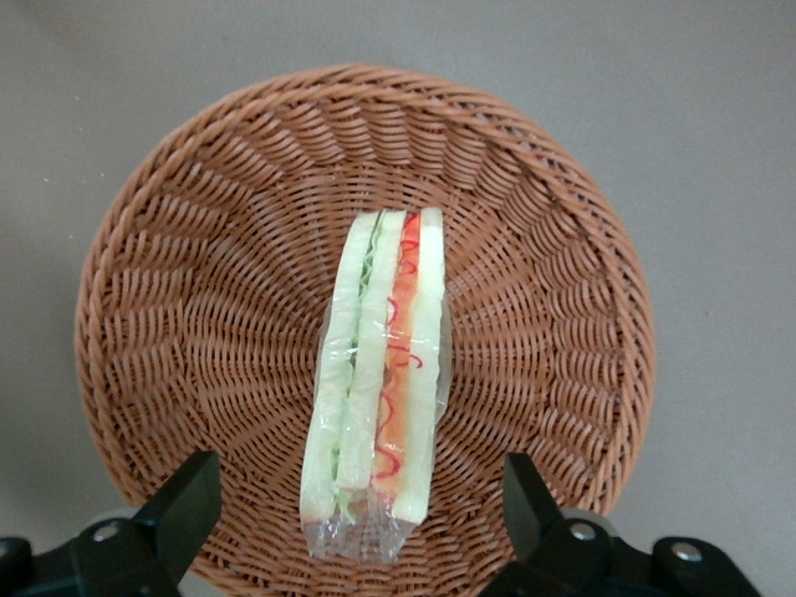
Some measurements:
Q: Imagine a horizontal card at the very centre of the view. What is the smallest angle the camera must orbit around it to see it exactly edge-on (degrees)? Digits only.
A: 82
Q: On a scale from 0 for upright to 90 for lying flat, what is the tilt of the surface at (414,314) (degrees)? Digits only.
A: 56
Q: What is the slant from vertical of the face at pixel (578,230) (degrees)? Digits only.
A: 23
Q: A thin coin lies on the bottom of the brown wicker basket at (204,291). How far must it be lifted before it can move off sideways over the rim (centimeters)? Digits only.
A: 4
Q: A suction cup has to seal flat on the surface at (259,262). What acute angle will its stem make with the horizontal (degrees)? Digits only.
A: 87
